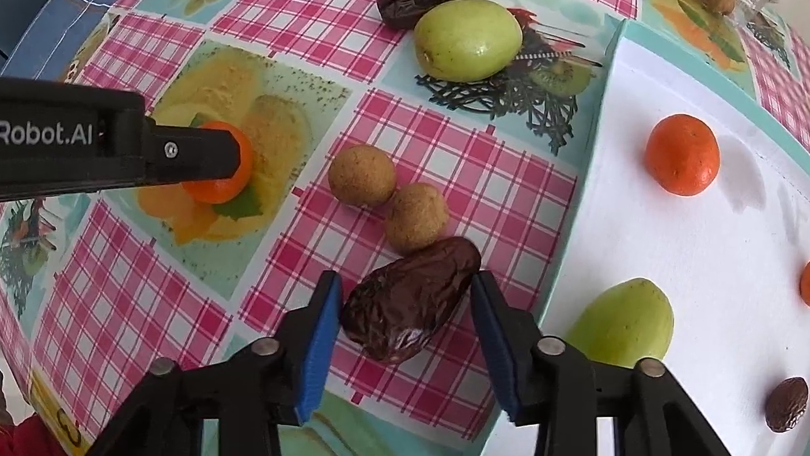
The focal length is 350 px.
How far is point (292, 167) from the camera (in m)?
0.154
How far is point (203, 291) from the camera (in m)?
0.135
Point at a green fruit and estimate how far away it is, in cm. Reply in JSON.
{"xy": [467, 38], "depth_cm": 13.6}
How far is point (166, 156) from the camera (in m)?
0.088
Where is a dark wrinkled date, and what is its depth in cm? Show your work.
Location: (406, 298)
Opposite edges: (386, 265), (444, 323)
Apparent size = √((444 − 386)² + (323 − 265)²) = 82 px
Real size ≈ 2.7 cm
Distance from the camera = focal length × real size ÷ apparent size = 350 × 2.7 ÷ 82 = 11.5 cm
